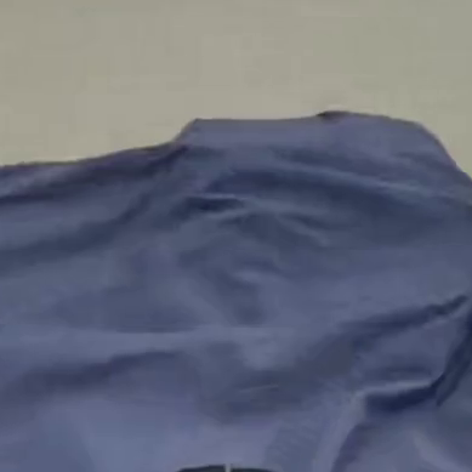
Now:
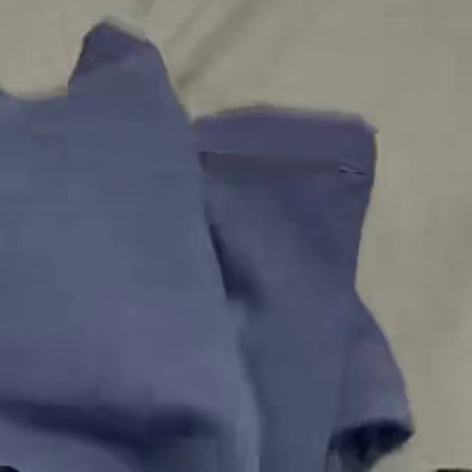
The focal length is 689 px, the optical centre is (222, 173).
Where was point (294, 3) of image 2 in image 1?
out of view
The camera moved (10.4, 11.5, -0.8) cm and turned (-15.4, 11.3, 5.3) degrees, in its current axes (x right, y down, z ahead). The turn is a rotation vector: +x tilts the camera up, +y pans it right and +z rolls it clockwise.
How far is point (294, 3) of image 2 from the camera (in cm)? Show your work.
Same point in image 1: out of view, so can't triangulate
Depth by eye: about 27.7 cm
